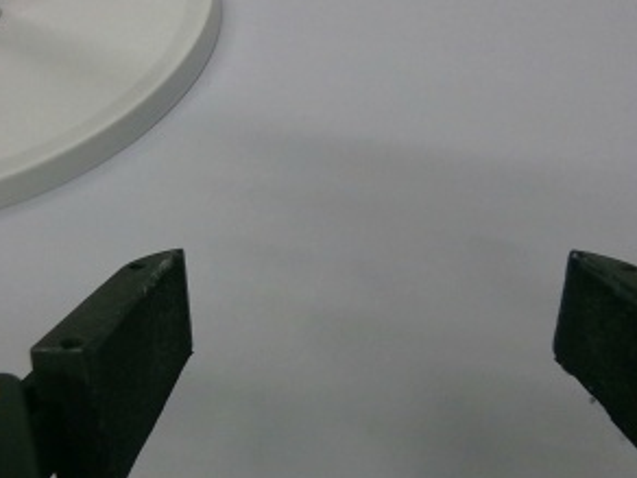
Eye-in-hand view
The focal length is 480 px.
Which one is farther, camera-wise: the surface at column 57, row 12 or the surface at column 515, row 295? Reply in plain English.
That would be the surface at column 57, row 12.

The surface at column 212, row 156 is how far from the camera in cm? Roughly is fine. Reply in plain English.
It's roughly 17 cm from the lens.

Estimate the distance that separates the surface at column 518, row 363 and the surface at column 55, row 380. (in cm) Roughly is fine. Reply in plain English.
My estimate is 11 cm.

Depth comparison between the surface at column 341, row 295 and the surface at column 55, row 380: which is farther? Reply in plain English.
The surface at column 341, row 295, it's more distant.

